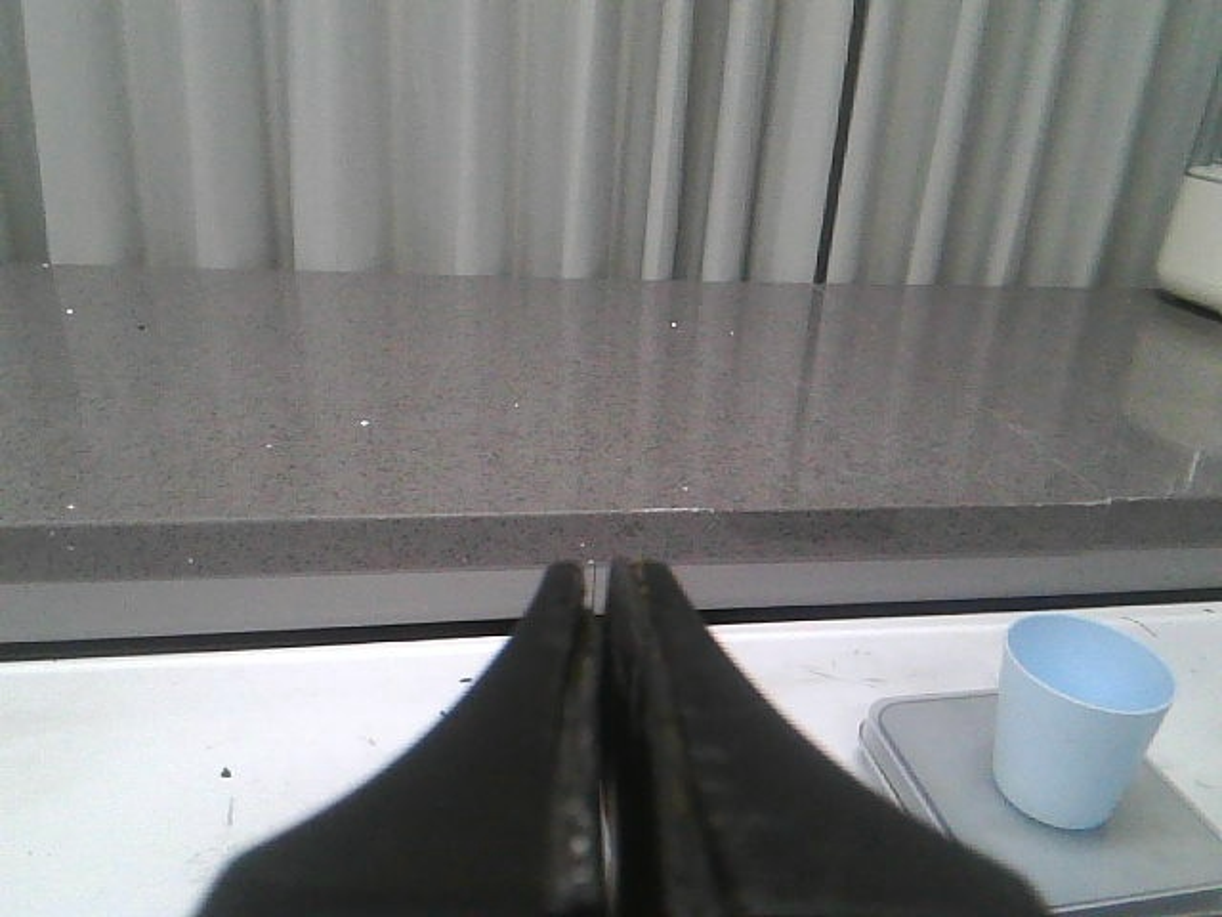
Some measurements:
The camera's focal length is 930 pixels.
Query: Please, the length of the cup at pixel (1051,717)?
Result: 10.1 cm
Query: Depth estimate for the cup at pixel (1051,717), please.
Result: 43.7 cm
